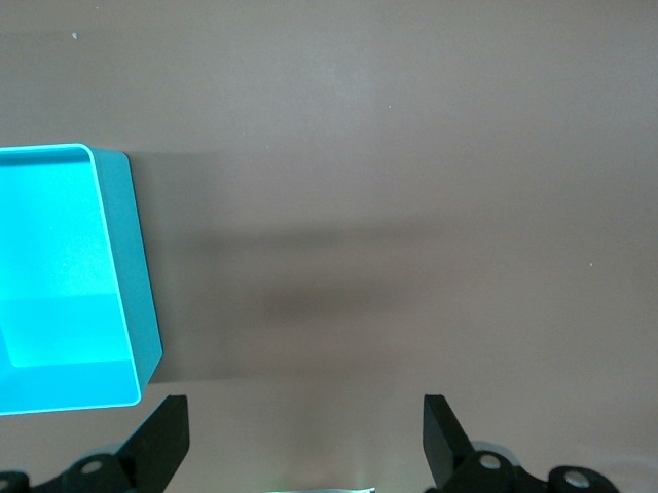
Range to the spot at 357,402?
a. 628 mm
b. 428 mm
a
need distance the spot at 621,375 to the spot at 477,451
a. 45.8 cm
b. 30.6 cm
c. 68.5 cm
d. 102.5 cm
c
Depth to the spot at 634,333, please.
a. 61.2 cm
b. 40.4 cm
a
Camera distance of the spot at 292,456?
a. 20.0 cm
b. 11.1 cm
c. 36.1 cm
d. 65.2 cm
d
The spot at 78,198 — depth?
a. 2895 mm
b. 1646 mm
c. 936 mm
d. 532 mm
d
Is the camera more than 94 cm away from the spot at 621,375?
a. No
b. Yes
a
